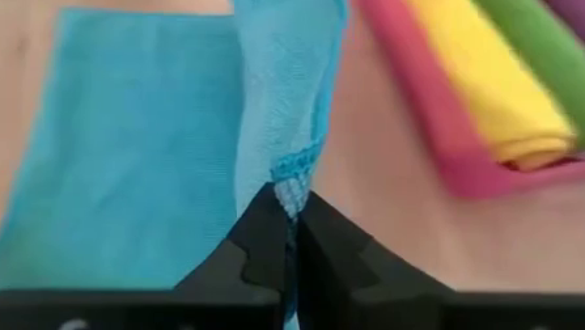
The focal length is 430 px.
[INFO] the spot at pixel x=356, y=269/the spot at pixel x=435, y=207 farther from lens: The spot at pixel x=435, y=207.
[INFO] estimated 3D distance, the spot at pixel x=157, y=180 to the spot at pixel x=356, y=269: 253 mm.
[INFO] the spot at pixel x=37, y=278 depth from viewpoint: 252 mm.
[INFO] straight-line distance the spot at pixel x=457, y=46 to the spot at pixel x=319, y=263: 306 mm.
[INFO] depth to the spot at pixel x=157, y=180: 296 mm.
